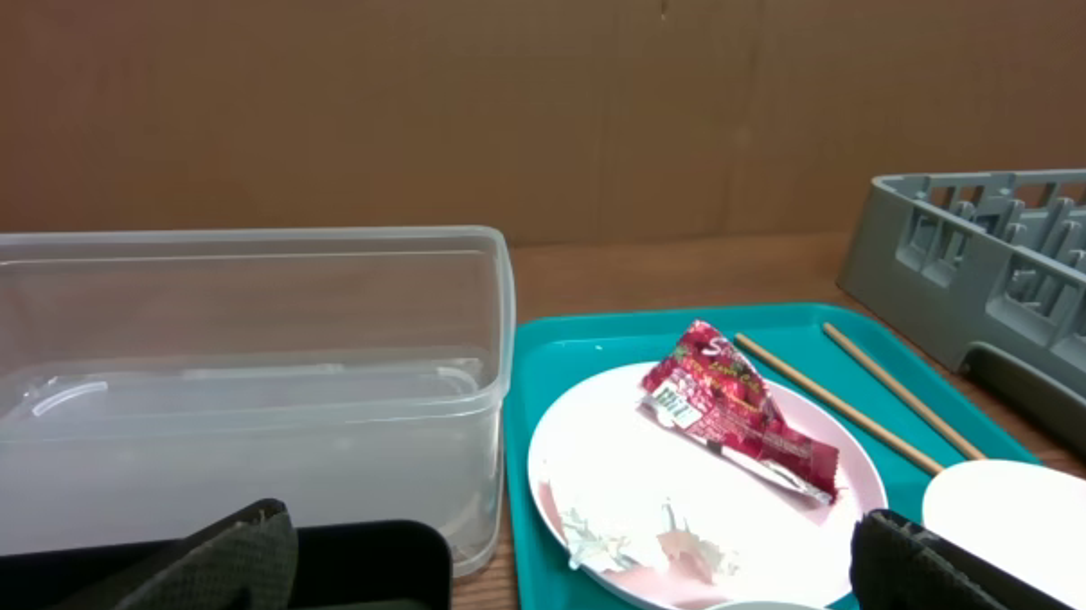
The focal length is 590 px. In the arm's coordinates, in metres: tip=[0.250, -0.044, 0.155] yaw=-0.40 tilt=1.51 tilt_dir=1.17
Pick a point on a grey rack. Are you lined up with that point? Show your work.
Grey rack: at (996, 267)
Spot straight below the gripper: below the picture
Gap right in the picture ≈ 0.297 m
Gap up in the picture ≈ 0.306 m
Picture right, in the arm's axes = (cos(yaw), sin(yaw)) = (cos(-0.40), sin(-0.40)) = (0.921, -0.389)
Picture up, in the arm's axes = (-sin(yaw), cos(yaw)) = (0.389, 0.921)
Move = gap right × picture right + gap up × picture up = 0.297 × (0.921, -0.389) + 0.306 × (0.389, 0.921) = (0.393, 0.166) m
Goal = tip + move = (0.250, -0.044) + (0.393, 0.166) = (0.643, 0.122) m
Length of the move = √(0.393² + 0.166²) = 0.427 m
Lined up (within 0.02 m)? 0.427 ≥ 0.02, so no
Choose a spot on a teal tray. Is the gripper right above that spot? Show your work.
Teal tray: at (569, 348)
Spot straight below the gripper: below the picture
Gap right in the picture ≈ 0.002 m
Gap up in the picture ≈ 0.309 m
Picture right, in the arm's axes = (cos(yaw), sin(yaw)) = (cos(-0.40), sin(-0.40)) = (0.921, -0.389)
Picture up, in the arm's axes = (-sin(yaw), cos(yaw)) = (0.389, 0.921)
Move = gap right × picture right + gap up × picture up = 0.002 × (0.921, -0.389) + 0.309 × (0.389, 0.921) = (0.122, 0.284) m
Goal = tip + move = (0.250, -0.044) + (0.122, 0.284) = (0.372, 0.240) m
Length of the move = √(0.122² + 0.284²) = 0.309 m
Lined up (within 0.02 m)? 0.309 ≥ 0.02, so no
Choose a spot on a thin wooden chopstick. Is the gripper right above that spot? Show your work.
Thin wooden chopstick: at (896, 443)
Spot straight below the gripper: below the picture
Gap right in the picture ≈ 0.202 m
Gap up in the picture ≈ 0.207 m
Picture right, in the arm's axes = (cos(yaw), sin(yaw)) = (cos(-0.40), sin(-0.40)) = (0.921, -0.389)
Picture up, in the arm's axes = (-sin(yaw), cos(yaw)) = (0.389, 0.921)
Move = gap right × picture right + gap up × picture up = 0.202 × (0.921, -0.389) + 0.207 × (0.389, 0.921) = (0.267, 0.112) m
Goal = tip + move = (0.250, -0.044) + (0.267, 0.112) = (0.517, 0.068) m
Length of the move = √(0.267² + 0.112²) = 0.290 m
Lined up (within 0.02 m)? 0.290 ≥ 0.02, so no
